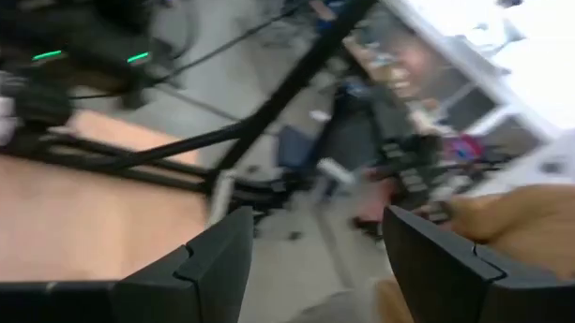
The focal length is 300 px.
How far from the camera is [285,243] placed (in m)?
2.17

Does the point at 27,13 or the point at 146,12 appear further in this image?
the point at 146,12

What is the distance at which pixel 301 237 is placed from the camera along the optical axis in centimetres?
233.6

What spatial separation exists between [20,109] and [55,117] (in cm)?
4.6

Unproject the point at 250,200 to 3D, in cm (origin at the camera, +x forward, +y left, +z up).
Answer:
(86.8, 10.4, -11.3)

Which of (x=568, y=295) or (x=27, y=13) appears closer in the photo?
(x=568, y=295)

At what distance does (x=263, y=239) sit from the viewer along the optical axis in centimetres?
205.3

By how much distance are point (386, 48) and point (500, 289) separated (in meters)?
5.30

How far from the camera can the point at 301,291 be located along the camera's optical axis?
1965mm

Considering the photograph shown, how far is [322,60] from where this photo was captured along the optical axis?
581 mm

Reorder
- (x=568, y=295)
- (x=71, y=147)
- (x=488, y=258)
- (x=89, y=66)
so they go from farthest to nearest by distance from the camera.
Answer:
(x=71, y=147), (x=89, y=66), (x=488, y=258), (x=568, y=295)

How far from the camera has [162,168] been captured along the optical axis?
0.73m

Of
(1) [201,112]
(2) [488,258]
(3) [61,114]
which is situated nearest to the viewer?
(2) [488,258]

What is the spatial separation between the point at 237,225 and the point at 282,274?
1997 millimetres

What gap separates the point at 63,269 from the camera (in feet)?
1.55

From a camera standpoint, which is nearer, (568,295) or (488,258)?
(568,295)

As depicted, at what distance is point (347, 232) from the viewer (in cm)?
286.3

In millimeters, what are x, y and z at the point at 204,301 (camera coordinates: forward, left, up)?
(62, 17, -29)

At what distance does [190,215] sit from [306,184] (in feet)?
1.09

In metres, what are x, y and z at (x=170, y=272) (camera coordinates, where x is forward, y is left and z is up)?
(0.061, 0.024, -0.022)

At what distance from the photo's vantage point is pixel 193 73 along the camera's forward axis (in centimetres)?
298.8

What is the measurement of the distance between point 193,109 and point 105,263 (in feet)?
7.32

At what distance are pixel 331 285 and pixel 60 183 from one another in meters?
2.00
